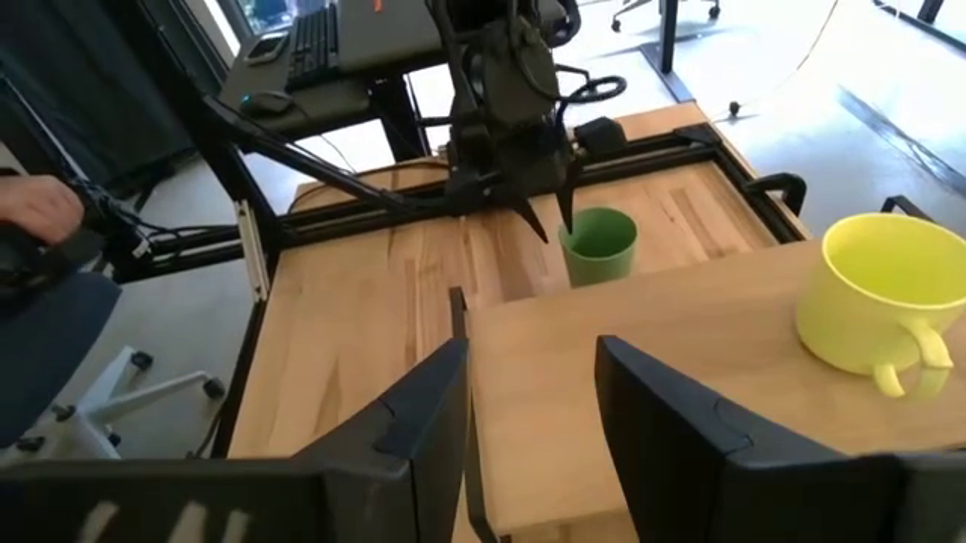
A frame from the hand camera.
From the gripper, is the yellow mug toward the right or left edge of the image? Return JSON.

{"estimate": "right"}

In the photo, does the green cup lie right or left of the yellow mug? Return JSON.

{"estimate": "left"}

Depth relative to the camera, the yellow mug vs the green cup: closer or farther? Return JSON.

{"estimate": "closer"}

